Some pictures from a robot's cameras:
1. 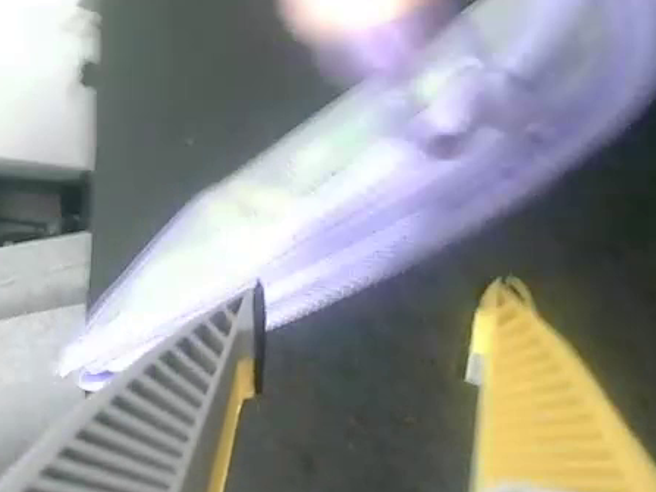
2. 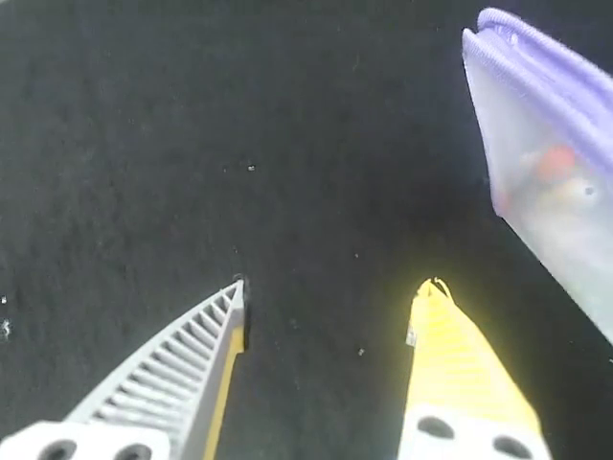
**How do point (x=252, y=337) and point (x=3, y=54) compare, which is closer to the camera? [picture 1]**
Point (x=252, y=337)

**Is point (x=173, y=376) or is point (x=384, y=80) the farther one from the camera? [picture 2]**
Point (x=384, y=80)

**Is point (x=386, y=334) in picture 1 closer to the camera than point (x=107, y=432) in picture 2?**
No

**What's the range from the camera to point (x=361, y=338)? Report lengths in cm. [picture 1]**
29.6 cm

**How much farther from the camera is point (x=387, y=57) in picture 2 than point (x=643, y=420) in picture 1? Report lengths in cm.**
10.4 cm

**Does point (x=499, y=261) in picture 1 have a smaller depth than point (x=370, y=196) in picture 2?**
Yes

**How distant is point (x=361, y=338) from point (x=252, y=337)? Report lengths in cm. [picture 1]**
17.5 cm

